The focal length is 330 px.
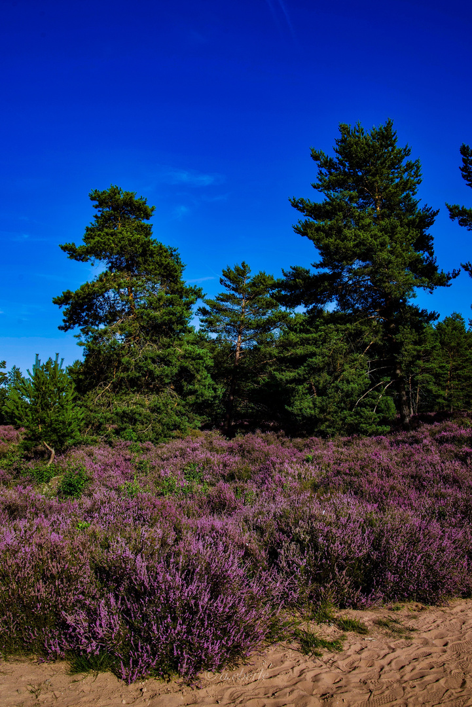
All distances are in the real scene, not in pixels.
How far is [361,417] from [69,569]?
1365 cm

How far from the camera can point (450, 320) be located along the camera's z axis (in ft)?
81.5

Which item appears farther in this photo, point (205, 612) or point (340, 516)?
point (340, 516)

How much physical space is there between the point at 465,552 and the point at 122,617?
3.92 meters

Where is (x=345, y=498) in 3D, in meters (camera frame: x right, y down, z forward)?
(1.73, 2.30, 5.29)

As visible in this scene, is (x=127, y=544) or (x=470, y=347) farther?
(x=470, y=347)

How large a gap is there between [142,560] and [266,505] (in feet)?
7.68

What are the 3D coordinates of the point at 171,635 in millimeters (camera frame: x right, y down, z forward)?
(-500, 2172, 2570)

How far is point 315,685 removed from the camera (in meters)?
2.51

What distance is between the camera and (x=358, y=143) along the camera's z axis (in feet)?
54.4

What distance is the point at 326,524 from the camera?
4.23m

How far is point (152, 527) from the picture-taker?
4090 millimetres

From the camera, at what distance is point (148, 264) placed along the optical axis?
18.2 meters

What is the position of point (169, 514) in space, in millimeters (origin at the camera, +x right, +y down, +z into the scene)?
(-957, 2327, 4828)

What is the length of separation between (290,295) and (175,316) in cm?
661

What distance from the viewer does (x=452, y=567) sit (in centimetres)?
379

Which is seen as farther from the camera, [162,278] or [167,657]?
[162,278]

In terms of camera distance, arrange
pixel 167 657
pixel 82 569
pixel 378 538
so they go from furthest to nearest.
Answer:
pixel 378 538 > pixel 82 569 > pixel 167 657

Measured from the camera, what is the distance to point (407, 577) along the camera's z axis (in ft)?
11.9

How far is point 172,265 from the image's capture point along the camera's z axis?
18.7 m

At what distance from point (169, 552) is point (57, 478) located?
306 inches

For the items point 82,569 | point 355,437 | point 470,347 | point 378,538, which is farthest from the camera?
point 470,347

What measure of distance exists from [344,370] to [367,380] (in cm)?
109
